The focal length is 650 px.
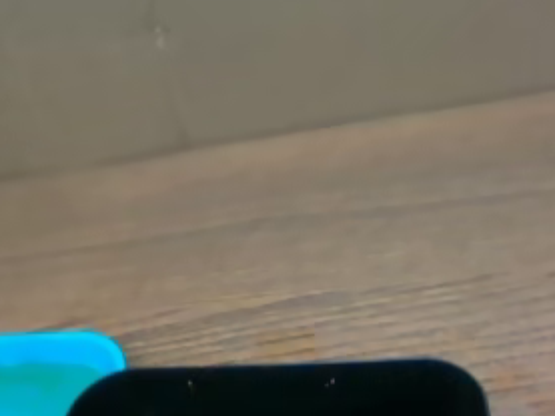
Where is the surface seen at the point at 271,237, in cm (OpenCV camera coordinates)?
(-0.5, 2.1, 48.7)

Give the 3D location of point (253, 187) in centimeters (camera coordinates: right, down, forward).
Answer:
(-2.1, -1.9, 56.1)

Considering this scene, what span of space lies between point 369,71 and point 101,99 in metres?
0.262

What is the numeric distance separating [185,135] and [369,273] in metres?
0.292

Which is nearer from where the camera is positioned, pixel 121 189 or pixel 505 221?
pixel 505 221

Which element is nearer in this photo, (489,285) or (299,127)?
(489,285)

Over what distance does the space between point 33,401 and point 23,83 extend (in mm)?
362

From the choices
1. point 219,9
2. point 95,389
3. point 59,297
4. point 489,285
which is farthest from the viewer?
point 219,9

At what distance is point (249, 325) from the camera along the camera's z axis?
40.4 centimetres

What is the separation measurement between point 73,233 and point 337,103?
0.886 ft

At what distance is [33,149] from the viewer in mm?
668

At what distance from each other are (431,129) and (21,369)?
0.388m

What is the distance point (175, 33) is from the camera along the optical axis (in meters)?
0.590

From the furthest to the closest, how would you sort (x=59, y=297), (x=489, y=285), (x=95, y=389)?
1. (x=59, y=297)
2. (x=489, y=285)
3. (x=95, y=389)

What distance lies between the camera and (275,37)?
23.04 inches

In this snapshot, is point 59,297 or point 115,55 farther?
point 115,55

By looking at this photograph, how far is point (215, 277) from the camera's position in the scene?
17.91 inches

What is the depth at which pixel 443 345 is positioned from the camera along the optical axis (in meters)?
0.357

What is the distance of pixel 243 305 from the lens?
421 mm

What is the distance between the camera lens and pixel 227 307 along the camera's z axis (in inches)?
16.65

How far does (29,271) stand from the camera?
0.516 meters

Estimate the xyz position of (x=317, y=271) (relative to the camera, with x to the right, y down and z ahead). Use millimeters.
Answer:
(26, 41, 438)

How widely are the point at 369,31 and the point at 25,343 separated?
1.257 ft
